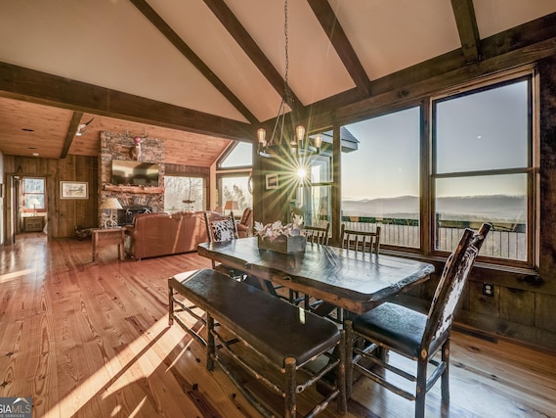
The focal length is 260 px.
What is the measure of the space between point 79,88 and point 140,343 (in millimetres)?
3078

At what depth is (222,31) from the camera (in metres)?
3.67

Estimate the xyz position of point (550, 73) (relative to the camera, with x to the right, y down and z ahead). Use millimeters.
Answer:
(2213, -1094, 2072)

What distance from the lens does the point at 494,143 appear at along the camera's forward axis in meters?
2.48

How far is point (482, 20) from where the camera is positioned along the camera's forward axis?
229 cm

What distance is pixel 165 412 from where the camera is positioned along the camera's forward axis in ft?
5.05

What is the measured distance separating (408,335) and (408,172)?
2.21m

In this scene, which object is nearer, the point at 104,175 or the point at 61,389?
the point at 61,389

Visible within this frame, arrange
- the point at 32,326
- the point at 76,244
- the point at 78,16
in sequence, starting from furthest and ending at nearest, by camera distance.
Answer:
the point at 76,244 → the point at 78,16 → the point at 32,326

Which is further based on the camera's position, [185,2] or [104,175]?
[104,175]

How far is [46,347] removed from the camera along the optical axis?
2.22 meters

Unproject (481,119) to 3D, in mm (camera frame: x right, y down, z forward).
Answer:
(2054, -898, 2590)

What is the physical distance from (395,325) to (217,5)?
12.9ft

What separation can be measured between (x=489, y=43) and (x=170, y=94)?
396 cm

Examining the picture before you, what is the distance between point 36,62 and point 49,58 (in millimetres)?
136

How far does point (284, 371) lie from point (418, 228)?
2433 mm

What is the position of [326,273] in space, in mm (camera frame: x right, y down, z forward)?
(331, 437, 1754)

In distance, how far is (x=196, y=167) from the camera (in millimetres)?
10440

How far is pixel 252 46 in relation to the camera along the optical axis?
361 centimetres

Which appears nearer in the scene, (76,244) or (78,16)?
(78,16)

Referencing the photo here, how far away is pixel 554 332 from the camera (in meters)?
2.10

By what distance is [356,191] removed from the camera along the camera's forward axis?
12.2ft

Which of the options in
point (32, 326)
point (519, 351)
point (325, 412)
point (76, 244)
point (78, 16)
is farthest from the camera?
point (76, 244)
